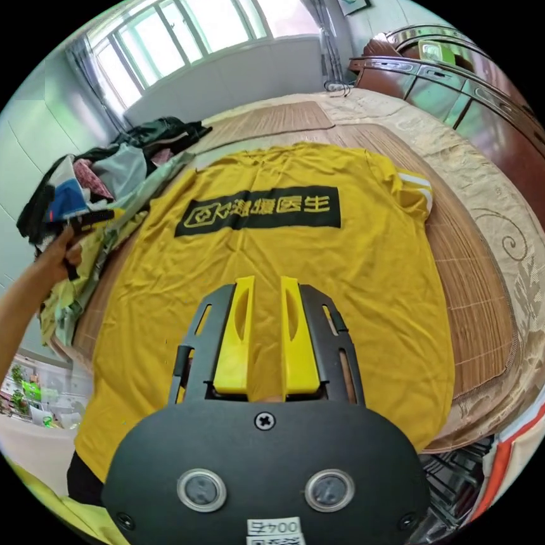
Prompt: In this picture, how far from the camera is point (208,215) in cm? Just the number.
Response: 40.4

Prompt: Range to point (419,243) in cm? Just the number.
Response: 24.4

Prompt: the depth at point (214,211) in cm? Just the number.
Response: 40.6

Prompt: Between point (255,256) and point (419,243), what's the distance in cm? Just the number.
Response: 29.0

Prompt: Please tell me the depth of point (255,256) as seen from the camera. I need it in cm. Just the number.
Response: 30.7

